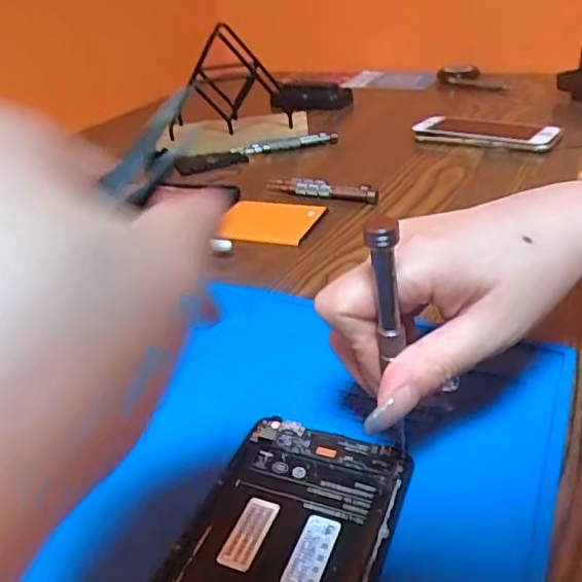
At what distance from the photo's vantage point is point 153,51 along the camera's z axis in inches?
51.48

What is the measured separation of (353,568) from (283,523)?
0.108ft

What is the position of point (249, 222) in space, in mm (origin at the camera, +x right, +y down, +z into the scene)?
(-33, -54, 465)

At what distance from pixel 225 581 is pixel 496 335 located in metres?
0.129

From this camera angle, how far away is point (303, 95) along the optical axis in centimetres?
75.7

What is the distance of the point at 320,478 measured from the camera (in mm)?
239

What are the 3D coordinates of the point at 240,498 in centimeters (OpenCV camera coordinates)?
(-2.0, 8.3, 23.4)

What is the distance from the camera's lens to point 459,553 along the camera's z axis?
206mm

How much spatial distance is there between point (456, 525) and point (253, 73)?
21.44 inches

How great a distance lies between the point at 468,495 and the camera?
9.05 inches

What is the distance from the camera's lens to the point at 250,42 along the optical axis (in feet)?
3.693

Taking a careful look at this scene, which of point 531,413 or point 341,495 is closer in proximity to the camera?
point 341,495

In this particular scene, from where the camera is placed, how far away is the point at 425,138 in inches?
23.87

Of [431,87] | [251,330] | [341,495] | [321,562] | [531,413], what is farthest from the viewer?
[431,87]

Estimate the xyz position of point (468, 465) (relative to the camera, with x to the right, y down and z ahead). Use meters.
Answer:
(0.074, 0.073, 0.243)

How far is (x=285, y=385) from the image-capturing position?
29.9 centimetres

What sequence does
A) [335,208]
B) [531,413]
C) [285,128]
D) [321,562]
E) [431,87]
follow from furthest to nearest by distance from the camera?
[431,87] > [285,128] > [335,208] > [531,413] > [321,562]

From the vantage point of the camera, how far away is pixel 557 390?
10.83 inches

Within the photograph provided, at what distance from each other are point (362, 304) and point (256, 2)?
0.910 metres

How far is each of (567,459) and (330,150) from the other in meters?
0.463

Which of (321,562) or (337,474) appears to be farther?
(337,474)

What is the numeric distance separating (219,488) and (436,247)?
5.12 inches
